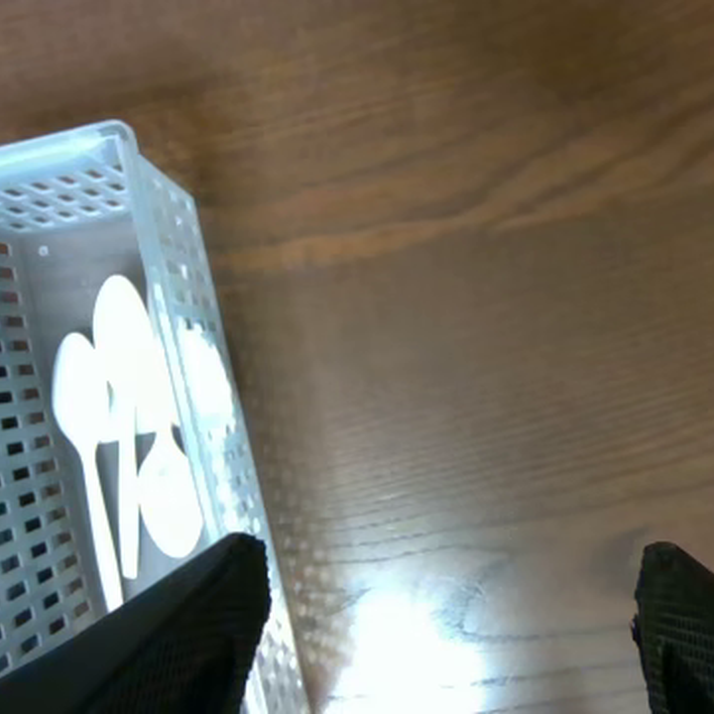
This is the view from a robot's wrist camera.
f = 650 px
> Ignoring left-right and up-down, how far ahead of the fingers along the gripper's axis is the spoon handle @ 100,522? A rough figure will do.
About 21 centimetres.
> The spoon handle @ 100,522, left of the hand or right of it?
Left.
> From fingertips to the white container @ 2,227, what's the distance? A rough figure will do.
About 36 centimetres.
